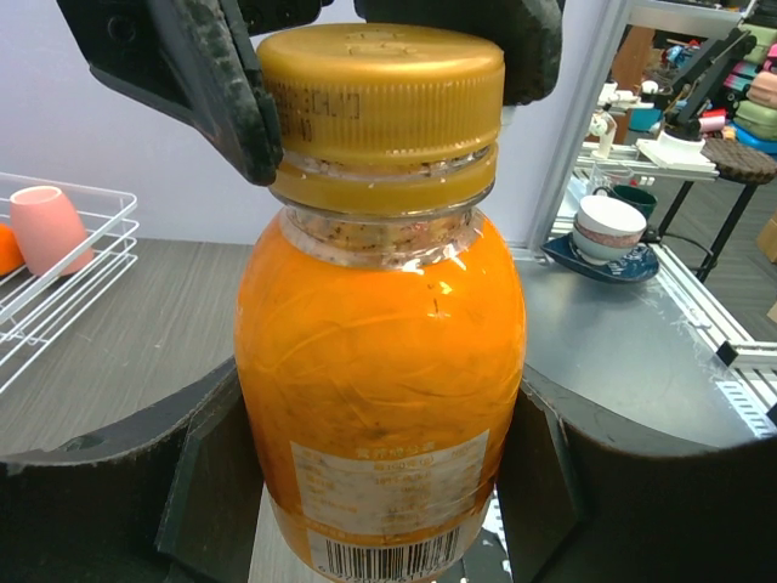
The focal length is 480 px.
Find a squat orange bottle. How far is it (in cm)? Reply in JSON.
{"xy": [381, 318], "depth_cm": 8.0}
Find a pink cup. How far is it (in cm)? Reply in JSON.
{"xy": [46, 225], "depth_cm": 61.9}
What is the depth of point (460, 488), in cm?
10.2
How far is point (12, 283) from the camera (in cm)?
64.6
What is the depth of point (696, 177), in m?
1.22
